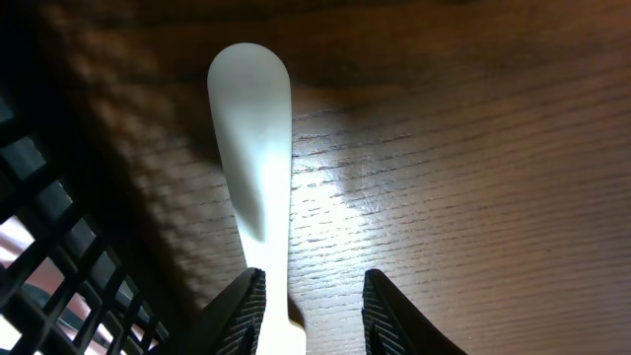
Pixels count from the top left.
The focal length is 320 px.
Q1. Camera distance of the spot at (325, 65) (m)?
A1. It's roughly 0.090 m from the lens.

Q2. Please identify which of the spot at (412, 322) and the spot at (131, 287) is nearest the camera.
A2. The spot at (412, 322) sits closer.

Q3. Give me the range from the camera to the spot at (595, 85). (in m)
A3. Approximately 0.095 m.

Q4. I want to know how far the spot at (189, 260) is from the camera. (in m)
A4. Somewhere near 0.124 m.

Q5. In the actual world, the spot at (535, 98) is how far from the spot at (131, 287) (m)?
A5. Roughly 0.147 m in a straight line.

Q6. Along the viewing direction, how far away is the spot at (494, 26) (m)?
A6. 0.086 m.

